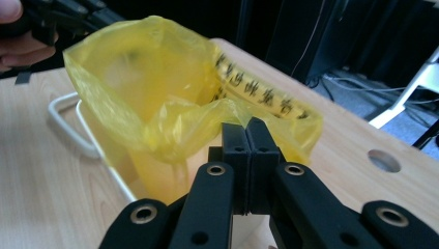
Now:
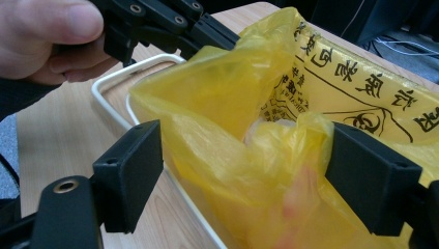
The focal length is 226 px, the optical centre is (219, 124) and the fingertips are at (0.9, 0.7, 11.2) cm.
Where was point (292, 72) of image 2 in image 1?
[218, 90]
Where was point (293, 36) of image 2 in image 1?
[215, 64]
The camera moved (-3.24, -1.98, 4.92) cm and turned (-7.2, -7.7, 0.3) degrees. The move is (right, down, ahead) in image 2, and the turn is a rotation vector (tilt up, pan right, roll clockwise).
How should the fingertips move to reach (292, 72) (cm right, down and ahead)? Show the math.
In image 1: (218, 90)
Lens distortion: small
Corrected for the turn = (218, 90) rotated by (7.2, 7.7, -0.3) degrees = (249, 60)
Parallax in x = 249 − 292 = -43 px
Pixels from centre = 249 − 219 = 30 px
Depth = (focal length × move right − pixels from centre × move ahead) ÷ parallax = (226 × (-3.24) − 30 × 4.92) ÷ (-43) = (-732.24 − 147.6) ÷ (-43) = -879.84 ÷ (-43) = 20.5 cm
Right of the camera = (x − centre x) × depth ÷ focal length = (292 − 219) × 20.5 ÷ 226 = 6.6 cm
Down from the camera = (y − centre y) × depth ÷ focal length = (72 − 124) × 20.5 ÷ 226 = -4.7 cm
Offset = (right, down, depth) − fingertips = (6.6, -4.7, 20.5) − (0.9, 0.7, 11.2) = (5.7, -5.4, 9.3) cm
Would closing now pinch that exact spot? no
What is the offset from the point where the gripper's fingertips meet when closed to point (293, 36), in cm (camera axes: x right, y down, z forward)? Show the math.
In image 1: (215, 64)
Lens distortion: small
Corrected for the turn = (215, 64) rotated by (7.2, 7.7, -0.3) degrees = (246, 32)
Parallax in x = 246 − 293 = -47 px
Pixels from centre = 246 − 219 = 27 px
Depth = (focal length × move right − pixels from centre × move ahead) ÷ parallax = (226 × (-3.24) − 27 × 4.92) ÷ (-47) = (-732.24 − 132.84) ÷ (-47) = -865.08 ÷ (-47) = 18.4 cm
Right of the camera = (x − centre x) × depth ÷ focal length = (293 − 219) × 18.4 ÷ 226 = 6.0 cm
Down from the camera = (y − centre y) × depth ÷ focal length = (36 − 124) × 18.4 ÷ 226 = -7.2 cm
Offset = (right, down, depth) − fingertips = (6.0, -7.2, 18.4) − (0.9, 0.7, 11.2) = (5.1, -7.9, 7.2) cm
Would closing now pinch that exact spot? no
